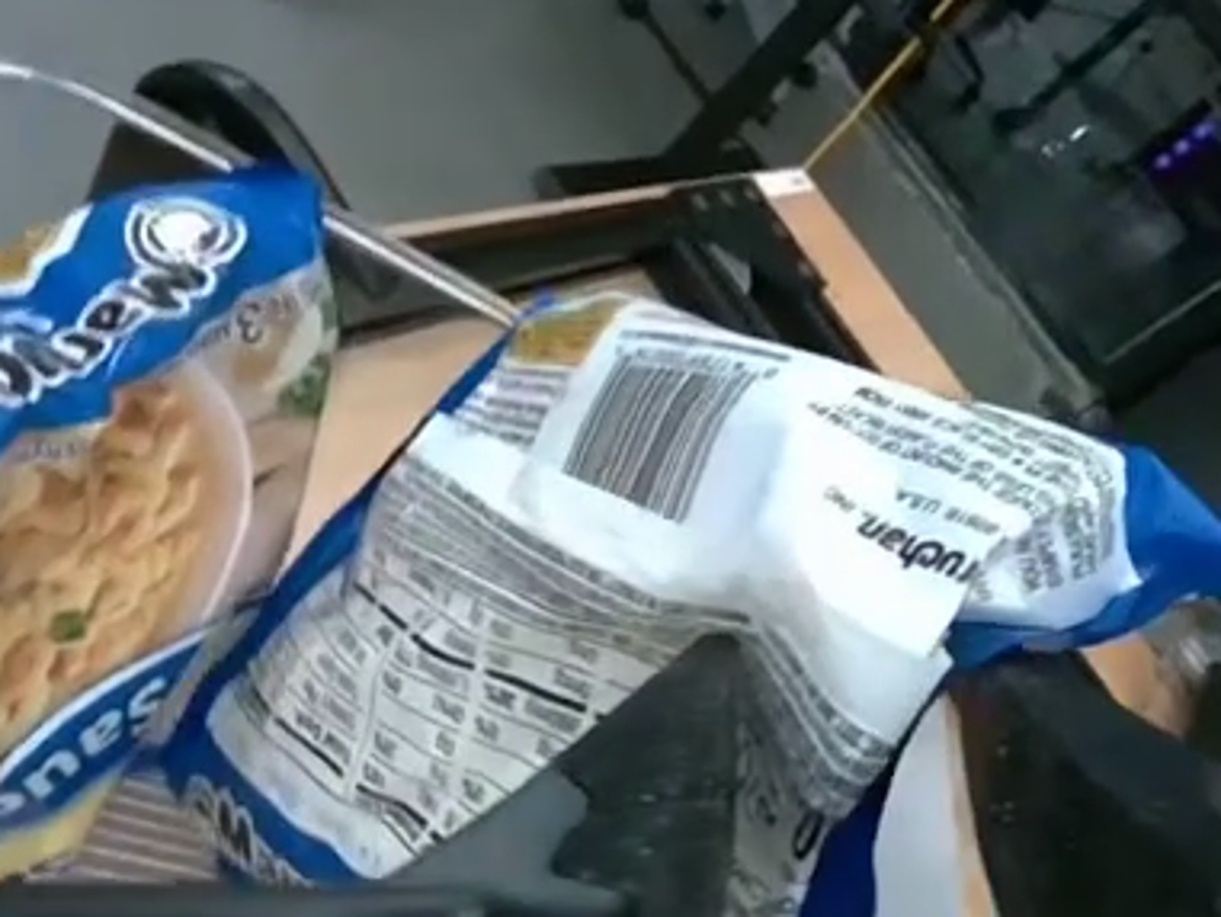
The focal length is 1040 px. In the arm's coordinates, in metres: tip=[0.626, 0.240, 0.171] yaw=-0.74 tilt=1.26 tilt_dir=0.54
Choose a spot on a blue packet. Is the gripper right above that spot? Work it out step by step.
Blue packet: at (17, 437)
Where the gripper would land: (845, 672)
Error right in the image ~ -0.079 m
Error up in the image ~ 0.026 m
Image right, in the arm's axes = (cos(yaw), sin(yaw)) = (cos(-0.74), sin(-0.74)) = (0.738, -0.674)
Image up, in the arm's axes = (-sin(yaw), cos(yaw)) = (0.674, 0.738)
Move = error right * image right + error up * image up = -0.079 * (0.738, -0.674) + 0.026 * (0.674, 0.738) = (-0.041, 0.072) m
Target = tip + move = (0.626, 0.240) + (-0.041, 0.072) = (0.585, 0.312) m
Length of the move = sqrt((-0.041)**2 + 0.072**2) = 0.083 m
Lined up (within 0.02 m)? 0.083 >= 0.02, so no
